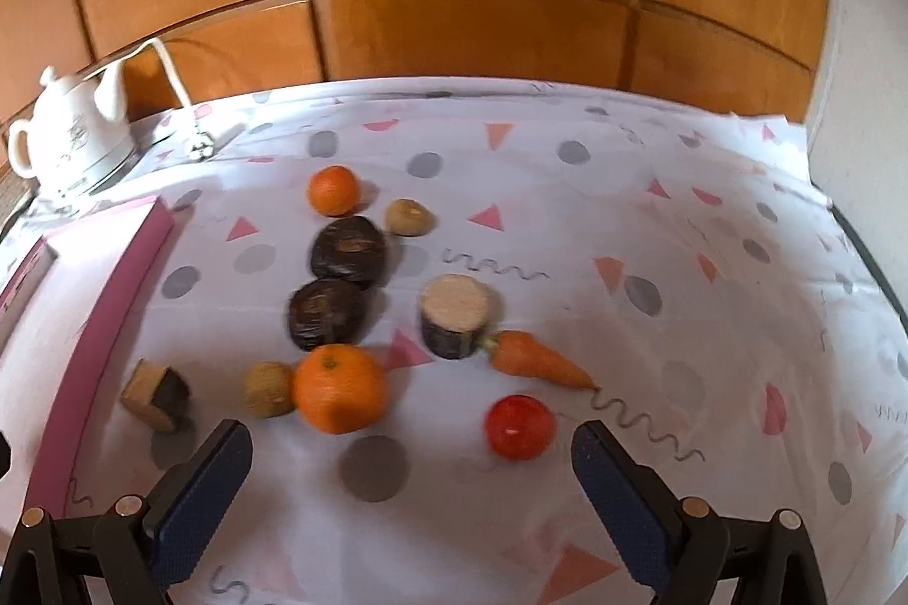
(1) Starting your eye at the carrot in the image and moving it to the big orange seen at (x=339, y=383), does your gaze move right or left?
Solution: left
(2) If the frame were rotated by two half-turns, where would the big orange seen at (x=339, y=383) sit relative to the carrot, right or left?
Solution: left
